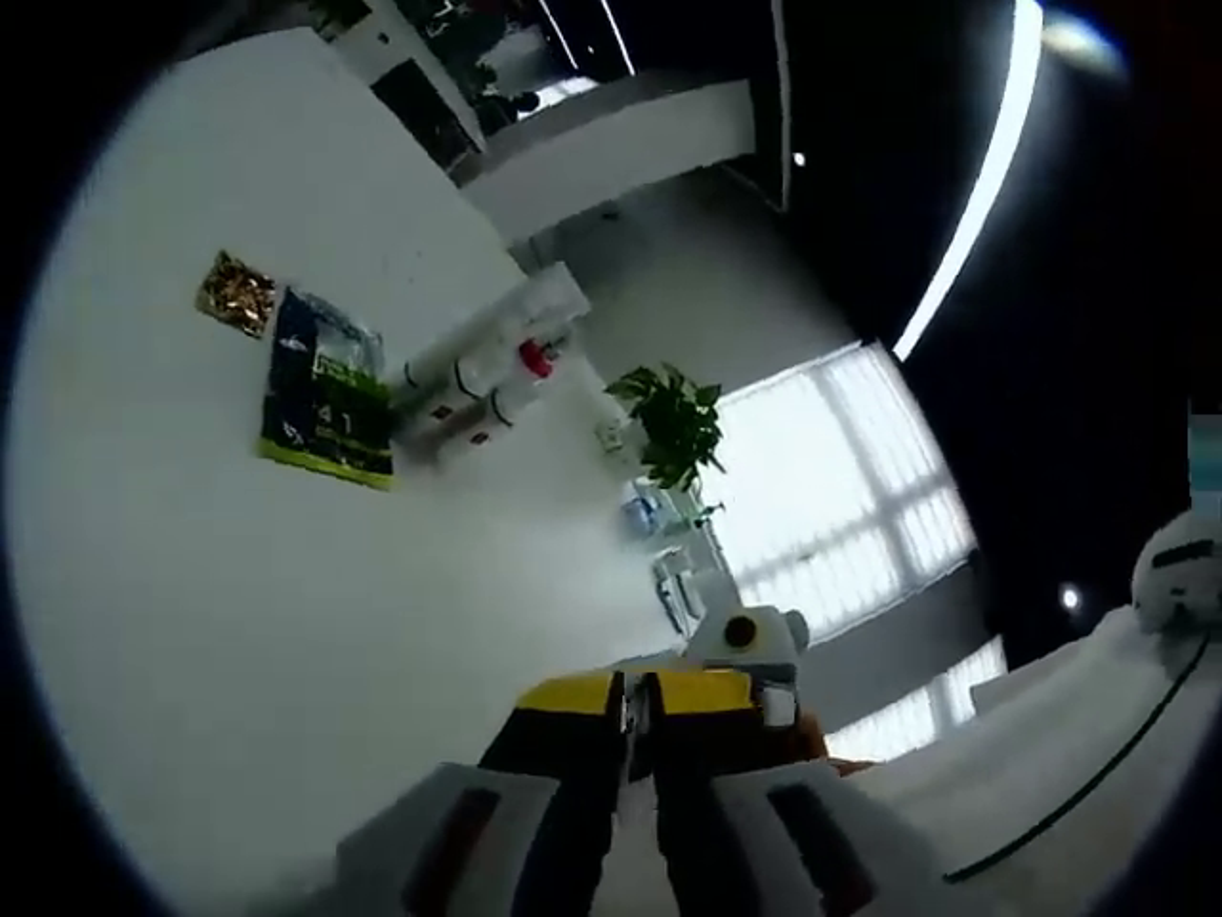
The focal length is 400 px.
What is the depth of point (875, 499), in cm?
228.0
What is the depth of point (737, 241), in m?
2.764
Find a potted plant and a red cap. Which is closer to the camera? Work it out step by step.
Potted plant: at (669, 421), depth ≈ 111.9 cm
Red cap: at (539, 358), depth ≈ 32.1 cm
Depths: 32.1 < 111.9
Closer to the camera: red cap
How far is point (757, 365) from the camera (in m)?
2.579
